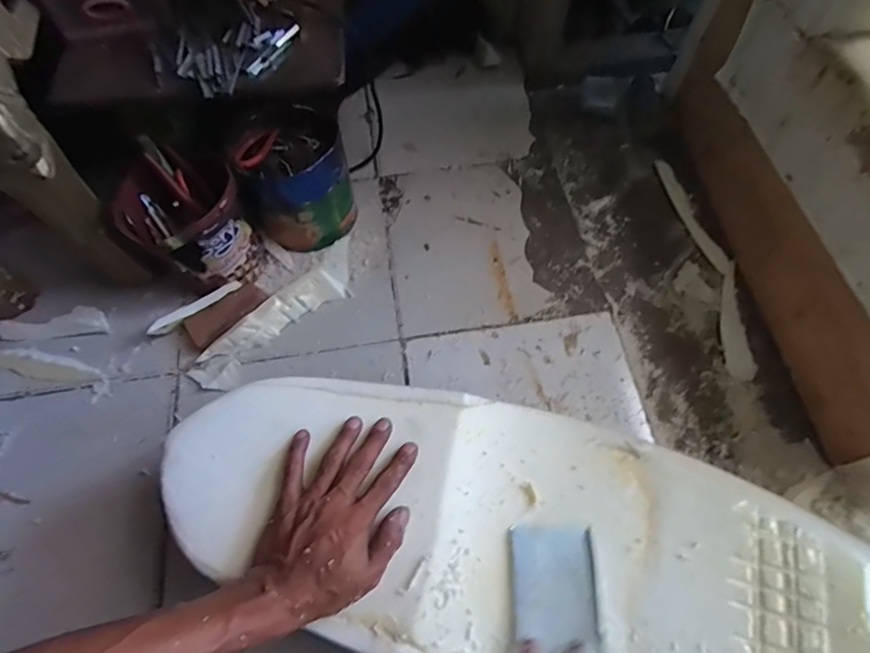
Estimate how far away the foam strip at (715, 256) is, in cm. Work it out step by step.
Endpoints: (664, 161), (743, 380)
Physical size ≈ 34.7 cm
Size in the image = sqrt((743 - 664)^2 + (380 - 161)^2) = 233 px
Focal length ≈ 500 px
Depth = focal length * physical size / size in the image = 500 * 34.7 / 233 = 74.5 cm
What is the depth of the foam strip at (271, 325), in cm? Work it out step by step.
Endpoints: (198, 385), (334, 277)
Physical size ≈ 23.8 cm
Size in the image = sqrt((334 - 198)^2 + (385 - 277)^2) = 174 px
Depth = focal length * physical size / size in the image = 500 * 23.8 / 174 = 68.4 cm
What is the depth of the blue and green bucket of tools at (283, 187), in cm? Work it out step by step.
Endpoints: (292, 105), (292, 251)
Physical size ≈ 21.0 cm
Size in the image = 251 - 105 = 146 px
Depth = focal length * physical size / size in the image = 500 * 21.0 / 146 = 71.9 cm
